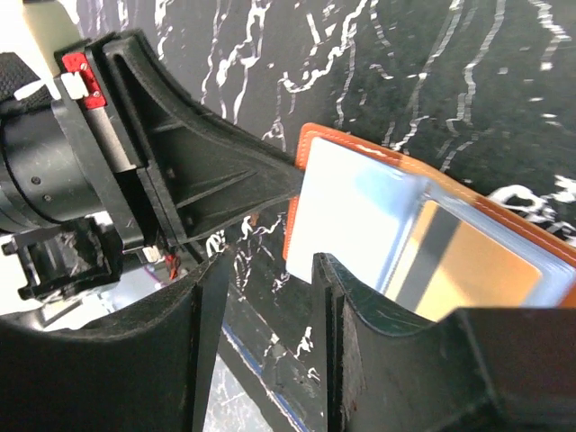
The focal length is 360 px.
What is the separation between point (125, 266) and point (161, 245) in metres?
0.260

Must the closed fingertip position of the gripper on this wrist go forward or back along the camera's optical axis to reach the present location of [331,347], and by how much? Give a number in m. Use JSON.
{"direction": "back", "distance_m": 0.062}

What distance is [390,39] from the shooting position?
16.7cm

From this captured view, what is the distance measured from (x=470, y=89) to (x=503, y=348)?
0.477ft

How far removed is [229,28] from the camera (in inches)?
9.83

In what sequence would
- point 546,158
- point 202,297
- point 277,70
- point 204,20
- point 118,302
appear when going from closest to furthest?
point 202,297
point 546,158
point 277,70
point 204,20
point 118,302

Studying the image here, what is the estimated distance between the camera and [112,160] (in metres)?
0.151

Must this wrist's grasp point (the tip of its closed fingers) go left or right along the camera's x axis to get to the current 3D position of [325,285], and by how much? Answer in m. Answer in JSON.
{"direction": "right", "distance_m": 0.019}

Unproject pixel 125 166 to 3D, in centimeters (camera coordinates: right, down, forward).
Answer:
(-7.1, -2.3, 15.4)

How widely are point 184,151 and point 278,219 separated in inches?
4.23

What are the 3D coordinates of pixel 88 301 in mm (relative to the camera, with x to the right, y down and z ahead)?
(-514, 210, 902)

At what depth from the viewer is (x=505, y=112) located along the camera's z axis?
0.462 feet

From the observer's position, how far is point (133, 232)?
16.6 centimetres

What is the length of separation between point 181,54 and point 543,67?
27.2 centimetres

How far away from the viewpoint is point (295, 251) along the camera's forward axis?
0.233 meters

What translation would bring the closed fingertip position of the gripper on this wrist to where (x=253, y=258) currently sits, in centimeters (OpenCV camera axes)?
(-2.3, 1.7, 15.9)

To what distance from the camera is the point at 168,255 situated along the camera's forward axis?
0.439 meters

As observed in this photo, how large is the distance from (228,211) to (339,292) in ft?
0.388

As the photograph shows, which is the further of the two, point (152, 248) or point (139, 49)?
point (152, 248)

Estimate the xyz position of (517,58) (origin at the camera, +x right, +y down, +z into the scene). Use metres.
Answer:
(0.087, -0.061, 0.134)

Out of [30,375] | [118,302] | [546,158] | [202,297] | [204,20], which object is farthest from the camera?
[118,302]

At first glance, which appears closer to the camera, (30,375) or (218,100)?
(30,375)

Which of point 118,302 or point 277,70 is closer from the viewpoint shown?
point 277,70

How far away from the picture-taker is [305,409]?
31.4 centimetres

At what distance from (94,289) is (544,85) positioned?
15.79 inches

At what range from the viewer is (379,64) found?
0.175m

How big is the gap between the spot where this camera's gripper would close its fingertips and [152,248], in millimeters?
63
